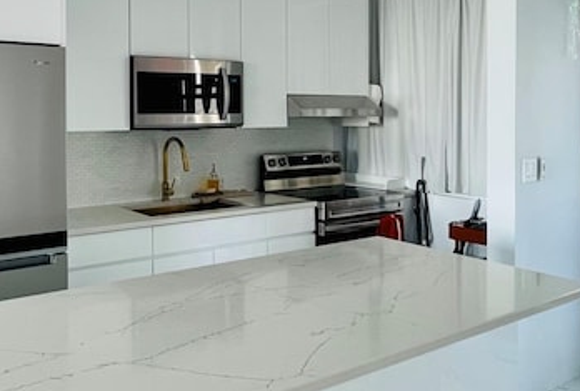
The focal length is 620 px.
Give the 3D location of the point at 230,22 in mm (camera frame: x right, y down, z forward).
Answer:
(-378, -1103, 3861)

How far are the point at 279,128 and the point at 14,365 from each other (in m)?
3.53

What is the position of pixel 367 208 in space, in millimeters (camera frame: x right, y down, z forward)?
(495, 84, 4192)

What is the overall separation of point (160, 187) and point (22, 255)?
150 cm

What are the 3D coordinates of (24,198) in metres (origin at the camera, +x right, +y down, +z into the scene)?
(-1.15, 0.02, 2.54)

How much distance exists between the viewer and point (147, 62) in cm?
344

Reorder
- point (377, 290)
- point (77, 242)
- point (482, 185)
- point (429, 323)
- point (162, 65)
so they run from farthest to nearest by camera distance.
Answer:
point (482, 185), point (162, 65), point (77, 242), point (377, 290), point (429, 323)

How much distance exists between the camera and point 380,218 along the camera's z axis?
14.0 ft

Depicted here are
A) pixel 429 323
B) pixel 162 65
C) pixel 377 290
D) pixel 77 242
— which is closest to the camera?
pixel 429 323

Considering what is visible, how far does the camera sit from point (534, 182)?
11.3 feet

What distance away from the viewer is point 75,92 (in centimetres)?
321

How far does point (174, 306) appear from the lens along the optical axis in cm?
175

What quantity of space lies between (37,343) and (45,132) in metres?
1.39

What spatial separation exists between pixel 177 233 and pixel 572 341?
2321 millimetres

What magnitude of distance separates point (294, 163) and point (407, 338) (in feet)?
10.5

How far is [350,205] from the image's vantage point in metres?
4.08

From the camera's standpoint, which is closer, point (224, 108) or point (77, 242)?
point (77, 242)

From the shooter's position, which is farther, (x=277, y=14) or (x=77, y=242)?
(x=277, y=14)

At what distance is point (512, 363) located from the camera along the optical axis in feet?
7.35

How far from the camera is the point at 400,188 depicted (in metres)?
4.69

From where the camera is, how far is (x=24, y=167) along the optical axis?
8.29 ft

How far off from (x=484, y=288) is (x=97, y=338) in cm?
119

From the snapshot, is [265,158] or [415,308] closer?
[415,308]
